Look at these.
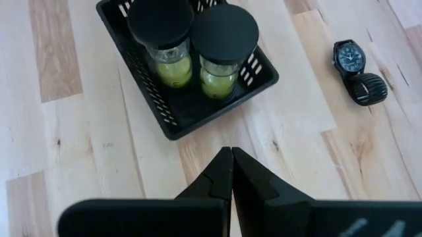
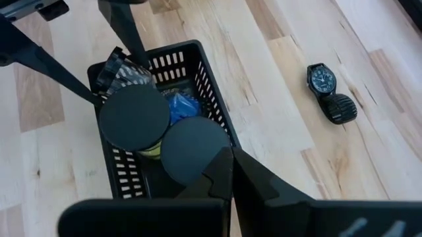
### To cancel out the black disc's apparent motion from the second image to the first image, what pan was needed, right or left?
Right

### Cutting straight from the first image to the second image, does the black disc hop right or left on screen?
Left

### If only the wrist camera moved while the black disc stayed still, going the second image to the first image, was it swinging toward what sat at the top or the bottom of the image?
The bottom

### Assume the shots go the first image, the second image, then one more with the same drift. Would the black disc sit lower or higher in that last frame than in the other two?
Lower

